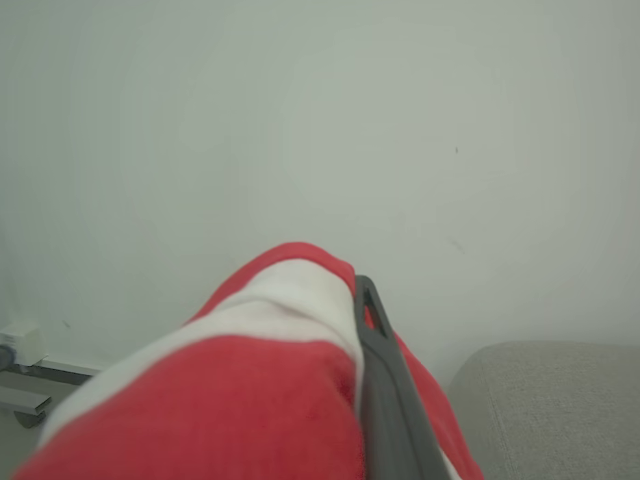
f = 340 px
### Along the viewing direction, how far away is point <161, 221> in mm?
701 millimetres from the camera.

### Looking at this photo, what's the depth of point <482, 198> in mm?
Approximately 528 millimetres.

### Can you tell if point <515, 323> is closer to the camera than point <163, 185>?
yep

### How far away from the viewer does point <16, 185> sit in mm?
Approximately 775 millimetres.

